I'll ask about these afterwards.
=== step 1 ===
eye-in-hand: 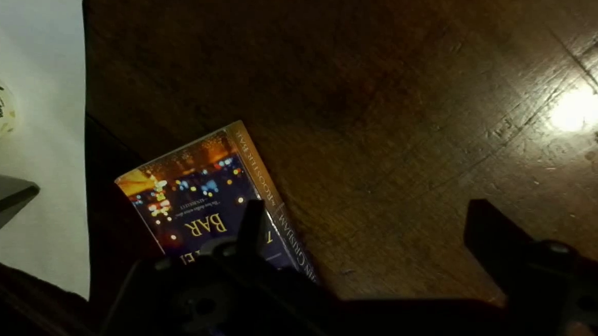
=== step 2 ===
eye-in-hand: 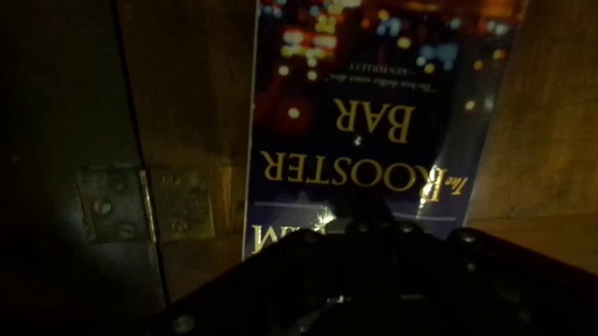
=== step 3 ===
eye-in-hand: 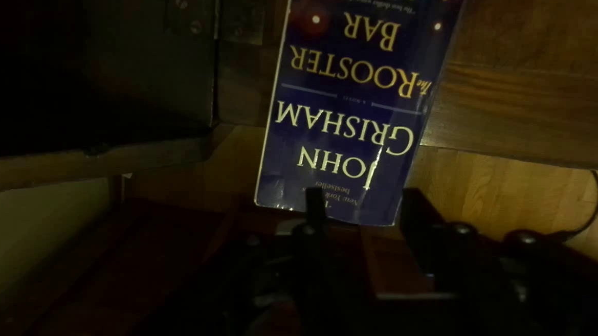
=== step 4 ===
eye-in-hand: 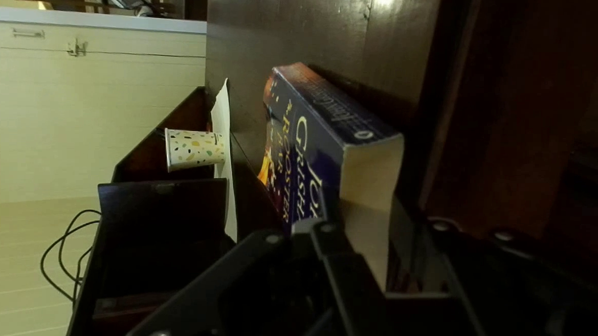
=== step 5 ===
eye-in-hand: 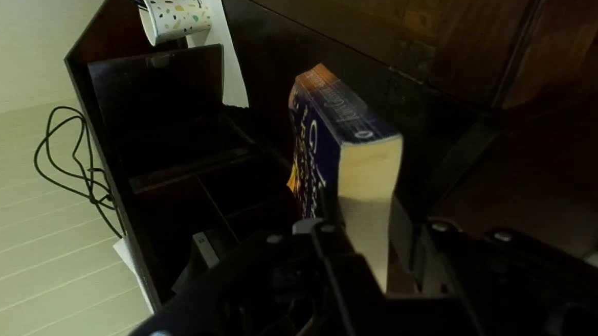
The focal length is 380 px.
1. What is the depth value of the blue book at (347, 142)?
About 0.149 m
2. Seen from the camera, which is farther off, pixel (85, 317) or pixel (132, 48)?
Pixel (132, 48)
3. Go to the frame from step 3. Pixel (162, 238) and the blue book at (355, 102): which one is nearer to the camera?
The blue book at (355, 102)
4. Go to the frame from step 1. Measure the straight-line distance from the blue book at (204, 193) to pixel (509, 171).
About 0.222 m
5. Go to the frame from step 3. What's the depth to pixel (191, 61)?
About 0.264 m
